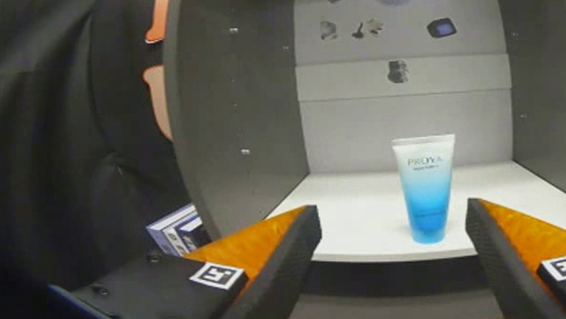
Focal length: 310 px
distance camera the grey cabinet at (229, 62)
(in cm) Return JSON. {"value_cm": 34.0}
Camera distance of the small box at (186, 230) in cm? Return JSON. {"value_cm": 54.4}
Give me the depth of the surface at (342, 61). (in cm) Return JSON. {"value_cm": 52.9}
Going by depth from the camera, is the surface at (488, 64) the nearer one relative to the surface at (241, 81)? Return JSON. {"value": false}
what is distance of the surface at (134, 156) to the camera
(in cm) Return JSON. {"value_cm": 109.5}
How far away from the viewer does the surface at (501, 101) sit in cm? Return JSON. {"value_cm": 44.7}
